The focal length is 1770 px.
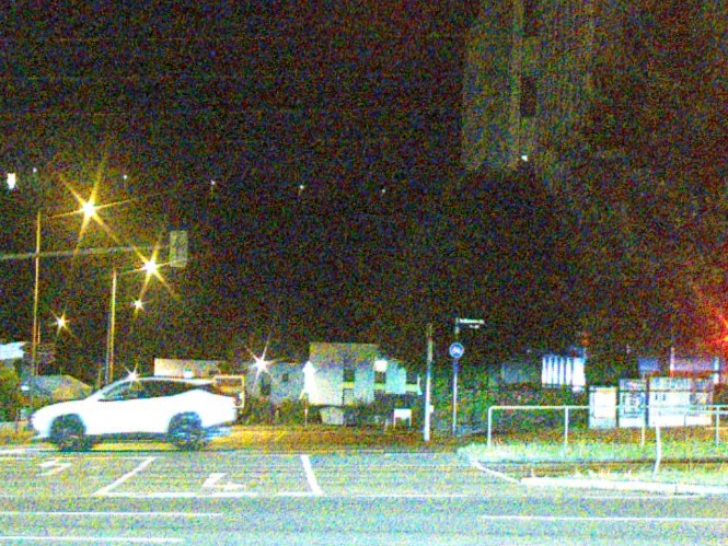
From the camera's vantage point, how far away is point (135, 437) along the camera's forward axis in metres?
40.1

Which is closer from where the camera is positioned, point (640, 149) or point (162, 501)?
point (162, 501)

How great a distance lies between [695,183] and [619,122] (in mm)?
4450

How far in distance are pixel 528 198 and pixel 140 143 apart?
96.1 ft

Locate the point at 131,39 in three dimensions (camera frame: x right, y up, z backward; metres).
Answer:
(-3.64, 3.47, -28.06)

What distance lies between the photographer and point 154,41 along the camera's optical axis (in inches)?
1106

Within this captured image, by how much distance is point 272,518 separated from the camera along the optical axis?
19779mm

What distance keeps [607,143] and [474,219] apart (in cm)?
644

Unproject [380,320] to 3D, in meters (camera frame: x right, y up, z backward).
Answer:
(0.73, -1.97, -76.76)

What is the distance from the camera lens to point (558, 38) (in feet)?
236

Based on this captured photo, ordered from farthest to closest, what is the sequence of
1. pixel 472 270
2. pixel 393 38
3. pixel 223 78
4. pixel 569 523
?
pixel 472 270 → pixel 223 78 → pixel 393 38 → pixel 569 523

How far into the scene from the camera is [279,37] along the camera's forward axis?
91.3 feet

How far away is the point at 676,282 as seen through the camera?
51120 millimetres

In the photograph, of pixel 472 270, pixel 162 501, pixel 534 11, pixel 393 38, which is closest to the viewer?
pixel 162 501

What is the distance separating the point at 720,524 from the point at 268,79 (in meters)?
14.8

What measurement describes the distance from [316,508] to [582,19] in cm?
4658

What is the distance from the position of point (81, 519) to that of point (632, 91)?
36267mm

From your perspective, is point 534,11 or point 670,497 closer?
point 670,497

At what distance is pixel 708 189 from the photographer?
53158 millimetres

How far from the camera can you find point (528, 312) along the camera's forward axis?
57.9 meters

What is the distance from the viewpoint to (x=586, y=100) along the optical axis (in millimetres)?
63743

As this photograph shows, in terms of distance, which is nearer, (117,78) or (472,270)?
(117,78)

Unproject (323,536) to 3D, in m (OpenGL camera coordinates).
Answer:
(-0.42, -2.55, -17.89)
